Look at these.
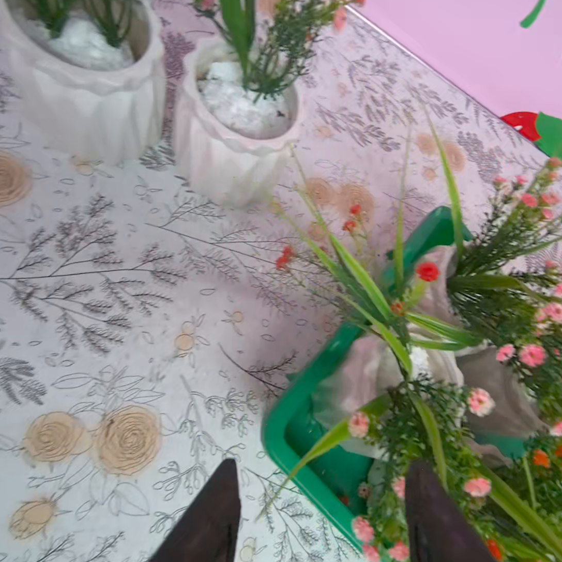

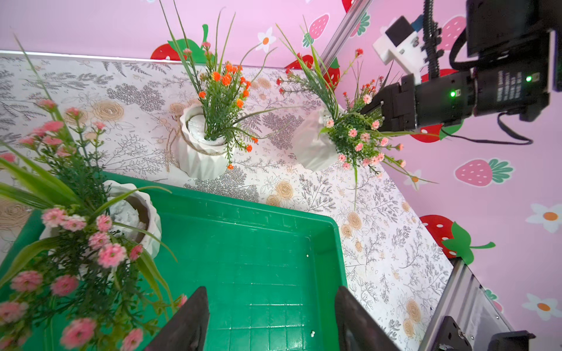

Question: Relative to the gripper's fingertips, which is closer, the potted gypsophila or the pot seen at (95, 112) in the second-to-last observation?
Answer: the pot

